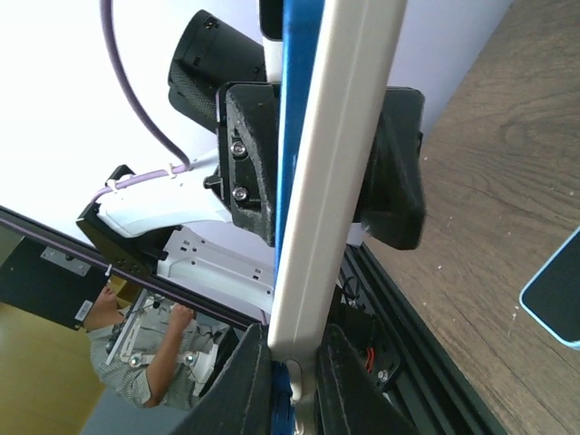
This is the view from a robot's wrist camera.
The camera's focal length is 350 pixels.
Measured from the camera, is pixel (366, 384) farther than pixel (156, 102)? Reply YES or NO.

NO

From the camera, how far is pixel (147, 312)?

Its depth is about 108.1 cm.

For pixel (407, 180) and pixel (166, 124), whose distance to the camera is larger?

Pixel (166, 124), by depth.

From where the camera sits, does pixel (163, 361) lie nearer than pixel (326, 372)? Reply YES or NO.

NO

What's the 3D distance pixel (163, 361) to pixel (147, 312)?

I'd say 22.6 cm.

